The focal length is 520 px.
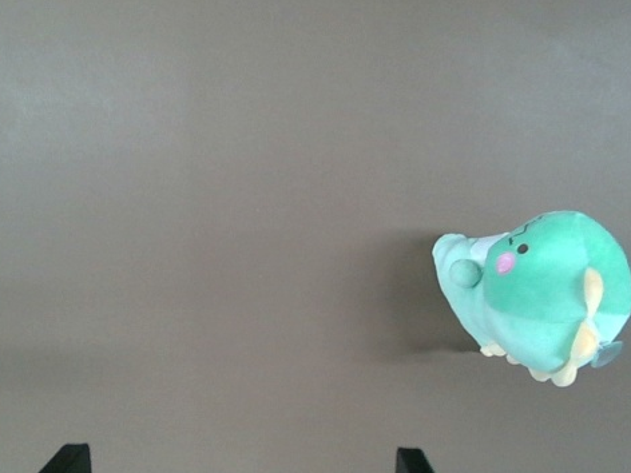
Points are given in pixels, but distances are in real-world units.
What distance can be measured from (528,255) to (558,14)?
0.911 feet

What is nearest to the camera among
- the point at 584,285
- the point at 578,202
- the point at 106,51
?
the point at 584,285

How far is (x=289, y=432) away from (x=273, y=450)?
1.16 inches

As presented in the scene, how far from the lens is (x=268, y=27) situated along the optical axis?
0.515 metres

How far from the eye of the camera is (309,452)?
0.572m

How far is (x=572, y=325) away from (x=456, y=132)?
9.35 inches

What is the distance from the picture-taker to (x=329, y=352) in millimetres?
558

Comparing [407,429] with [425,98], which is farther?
[407,429]

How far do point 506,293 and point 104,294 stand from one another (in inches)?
15.57

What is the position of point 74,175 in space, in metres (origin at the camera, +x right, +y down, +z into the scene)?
(-0.249, -0.063, 0.522)

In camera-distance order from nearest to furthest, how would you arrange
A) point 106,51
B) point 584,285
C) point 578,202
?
point 584,285 → point 106,51 → point 578,202

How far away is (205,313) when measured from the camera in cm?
54.6

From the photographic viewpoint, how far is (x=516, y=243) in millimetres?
404

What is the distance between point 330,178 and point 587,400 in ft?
1.238

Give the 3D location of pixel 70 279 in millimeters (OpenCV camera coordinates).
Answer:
(-263, 46, 535)

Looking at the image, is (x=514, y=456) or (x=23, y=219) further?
(x=514, y=456)

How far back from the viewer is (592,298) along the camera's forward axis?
0.368 metres

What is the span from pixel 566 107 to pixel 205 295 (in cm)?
41.4

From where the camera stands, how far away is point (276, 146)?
0.529 m

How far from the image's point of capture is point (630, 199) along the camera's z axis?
554 mm

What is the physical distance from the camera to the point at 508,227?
0.551 m

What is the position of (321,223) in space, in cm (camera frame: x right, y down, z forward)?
(0.5, -1.2, 54.0)
